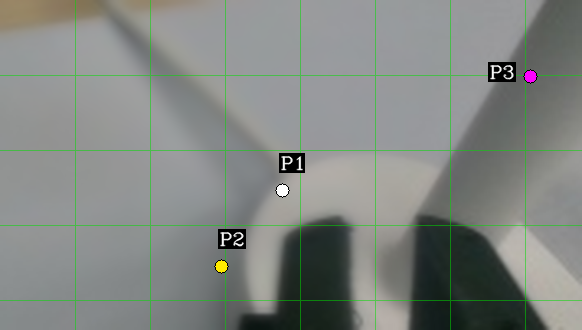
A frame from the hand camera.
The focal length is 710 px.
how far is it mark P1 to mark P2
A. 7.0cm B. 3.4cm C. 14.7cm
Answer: B
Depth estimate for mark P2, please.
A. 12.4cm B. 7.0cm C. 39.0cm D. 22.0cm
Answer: D
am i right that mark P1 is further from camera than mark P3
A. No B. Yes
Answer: B
